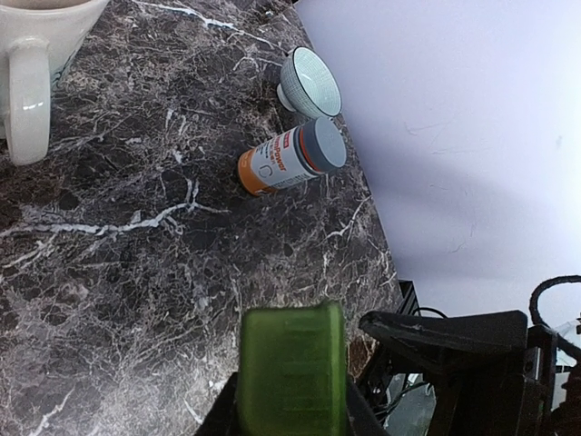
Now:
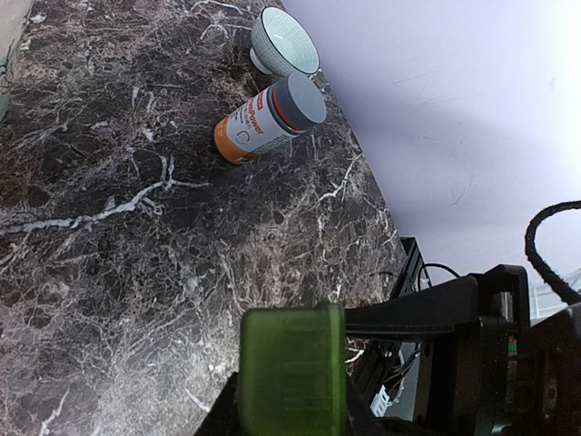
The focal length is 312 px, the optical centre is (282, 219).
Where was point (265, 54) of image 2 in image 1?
[292, 93]
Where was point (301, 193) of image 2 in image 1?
[311, 228]
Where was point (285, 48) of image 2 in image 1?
[311, 88]
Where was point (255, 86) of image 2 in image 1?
[279, 122]
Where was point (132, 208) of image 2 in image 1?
[155, 224]
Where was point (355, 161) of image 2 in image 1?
[363, 202]
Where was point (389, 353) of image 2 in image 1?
[378, 390]
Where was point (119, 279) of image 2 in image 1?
[136, 289]
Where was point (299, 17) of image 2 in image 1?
[324, 57]
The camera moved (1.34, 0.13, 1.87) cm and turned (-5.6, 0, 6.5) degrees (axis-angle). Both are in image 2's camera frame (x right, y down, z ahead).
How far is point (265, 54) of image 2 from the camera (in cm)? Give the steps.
Match in image 1: (292, 93)
Lens distortion: too large to triangulate
Depth by eye ≈ 34.5 cm
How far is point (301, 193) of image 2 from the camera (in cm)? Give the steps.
Match in image 1: (311, 228)
Lens distortion: small
With the camera's turn undone = (311, 228) rotated by (5.6, 0, -6.5) degrees = (310, 194)
Shift in x = 310 − 301 = 9 px, too small to triangulate
Depth by eye ≈ 39.6 cm
